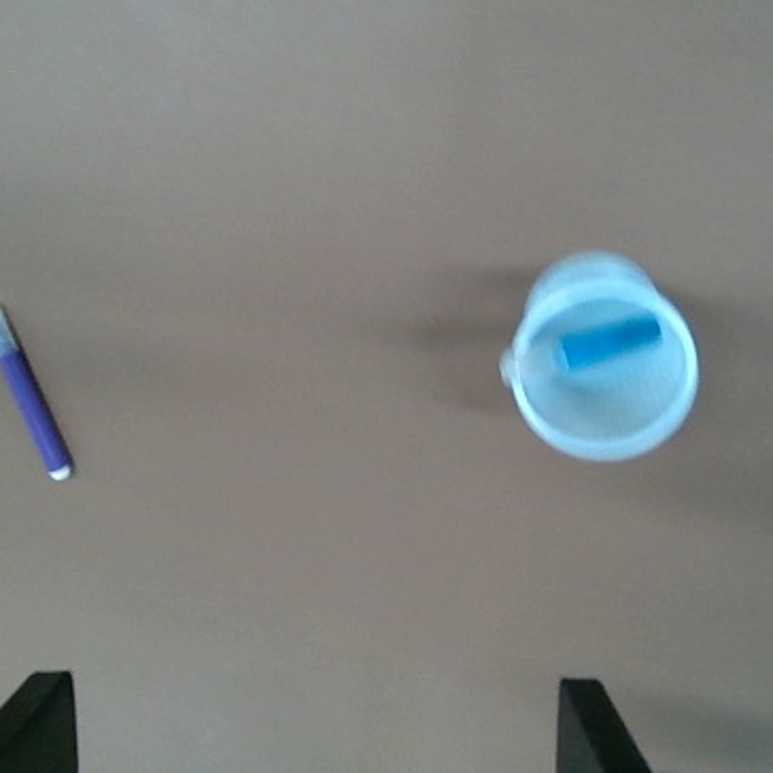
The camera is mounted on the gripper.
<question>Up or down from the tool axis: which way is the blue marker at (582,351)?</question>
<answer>Up</answer>
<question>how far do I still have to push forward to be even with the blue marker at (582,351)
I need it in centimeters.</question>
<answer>28 cm</answer>
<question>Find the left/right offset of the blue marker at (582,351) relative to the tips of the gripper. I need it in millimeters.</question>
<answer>Right: 121 mm</answer>
